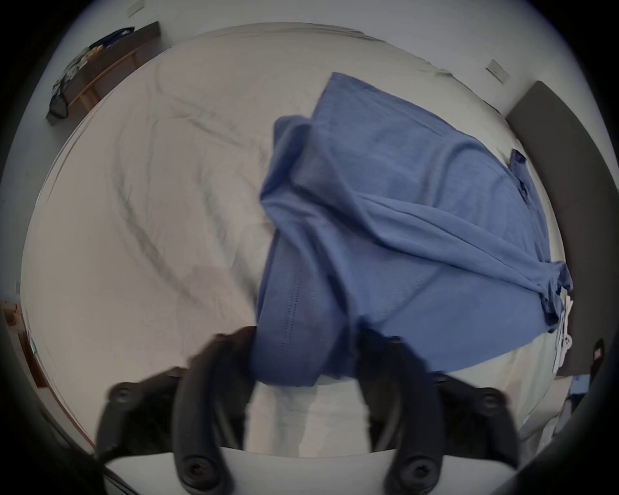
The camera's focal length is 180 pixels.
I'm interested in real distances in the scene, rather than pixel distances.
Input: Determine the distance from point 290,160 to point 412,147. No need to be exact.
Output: approx. 16 cm
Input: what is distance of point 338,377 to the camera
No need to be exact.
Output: approx. 12 cm
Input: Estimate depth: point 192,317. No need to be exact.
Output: approx. 10 cm
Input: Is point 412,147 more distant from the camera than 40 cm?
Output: no
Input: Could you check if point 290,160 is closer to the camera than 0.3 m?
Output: yes
